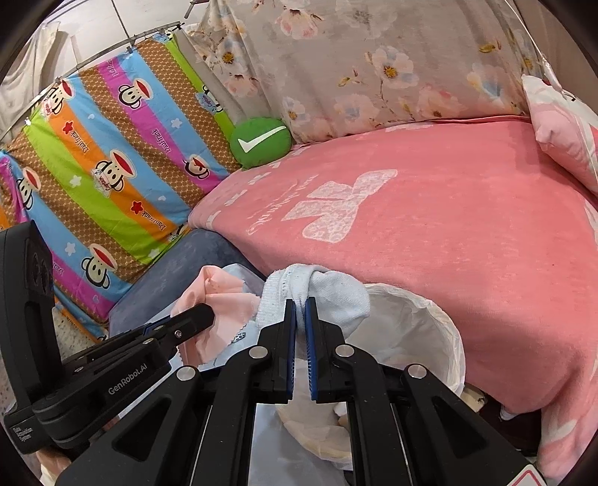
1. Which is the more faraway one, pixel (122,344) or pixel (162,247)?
pixel (162,247)
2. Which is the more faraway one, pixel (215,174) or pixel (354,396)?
pixel (215,174)
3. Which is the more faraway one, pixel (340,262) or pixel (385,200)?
pixel (385,200)
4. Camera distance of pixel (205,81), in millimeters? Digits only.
975
